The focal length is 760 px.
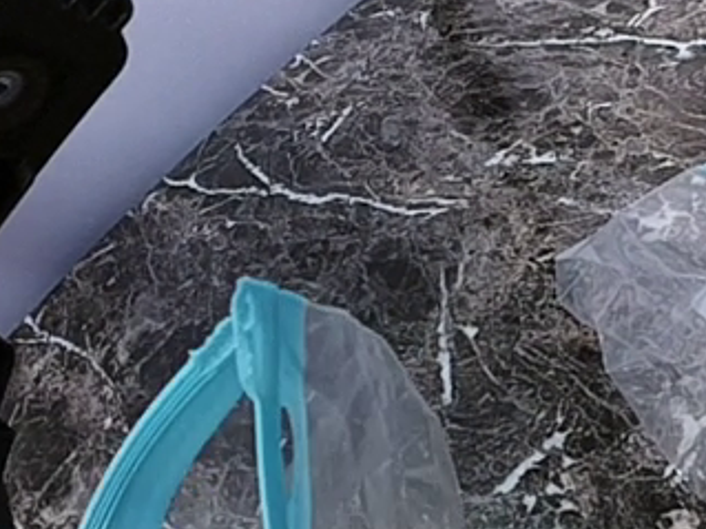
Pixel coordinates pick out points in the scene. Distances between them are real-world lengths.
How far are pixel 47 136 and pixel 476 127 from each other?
0.389 m

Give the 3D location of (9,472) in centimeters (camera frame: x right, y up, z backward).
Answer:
(-23.1, -13.4, -45.8)

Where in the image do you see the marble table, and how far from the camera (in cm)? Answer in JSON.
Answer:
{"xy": [565, 105], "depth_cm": 45.4}

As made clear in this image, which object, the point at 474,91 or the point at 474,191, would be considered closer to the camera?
the point at 474,191

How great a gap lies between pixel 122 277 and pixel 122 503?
47.0 centimetres

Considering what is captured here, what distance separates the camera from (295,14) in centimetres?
70.9

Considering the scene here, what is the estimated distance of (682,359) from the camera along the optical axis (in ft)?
0.999

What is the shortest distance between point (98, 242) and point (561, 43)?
0.389 metres

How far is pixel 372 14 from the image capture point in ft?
2.145

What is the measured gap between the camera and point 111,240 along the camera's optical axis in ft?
1.939

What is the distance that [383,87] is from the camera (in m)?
0.558

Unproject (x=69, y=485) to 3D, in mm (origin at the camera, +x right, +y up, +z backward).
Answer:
(-172, -130, -421)

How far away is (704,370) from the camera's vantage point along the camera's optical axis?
11.64 inches

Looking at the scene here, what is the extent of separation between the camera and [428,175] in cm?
46.3

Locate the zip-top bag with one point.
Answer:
[344, 457]

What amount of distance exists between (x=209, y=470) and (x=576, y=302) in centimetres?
20.4

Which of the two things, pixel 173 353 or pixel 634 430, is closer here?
pixel 634 430

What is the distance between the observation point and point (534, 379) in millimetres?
333
